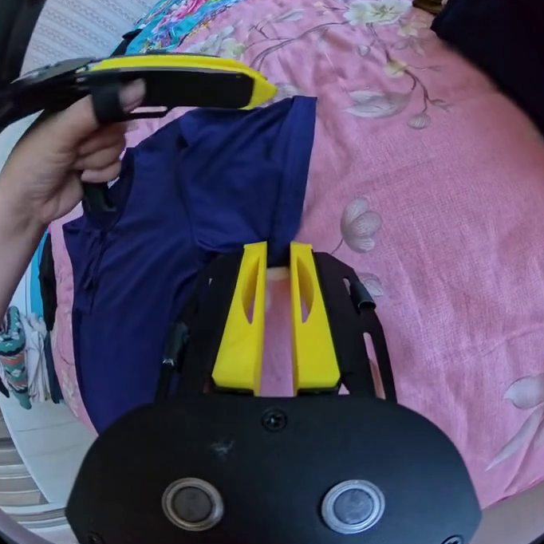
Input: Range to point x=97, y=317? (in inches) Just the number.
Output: 12.7
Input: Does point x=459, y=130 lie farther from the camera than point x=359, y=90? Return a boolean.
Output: False
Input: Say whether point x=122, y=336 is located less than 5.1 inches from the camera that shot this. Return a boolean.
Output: False
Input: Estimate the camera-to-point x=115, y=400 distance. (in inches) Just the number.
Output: 11.7
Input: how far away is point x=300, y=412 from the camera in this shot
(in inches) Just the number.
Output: 2.0
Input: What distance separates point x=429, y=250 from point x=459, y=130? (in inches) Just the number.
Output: 4.0
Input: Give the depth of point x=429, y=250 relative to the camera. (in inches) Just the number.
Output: 4.9
